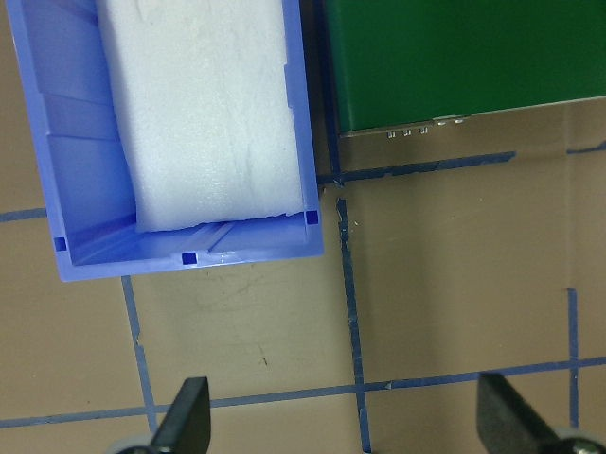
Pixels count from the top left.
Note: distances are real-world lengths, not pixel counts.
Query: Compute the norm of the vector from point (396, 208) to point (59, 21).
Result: approximately 34.4 centimeters
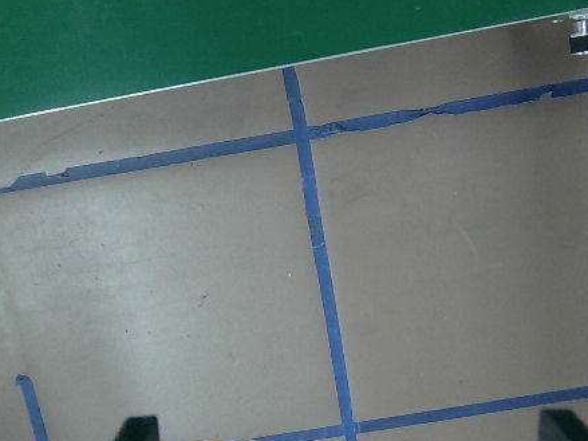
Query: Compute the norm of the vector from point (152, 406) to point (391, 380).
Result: approximately 19.2 centimeters
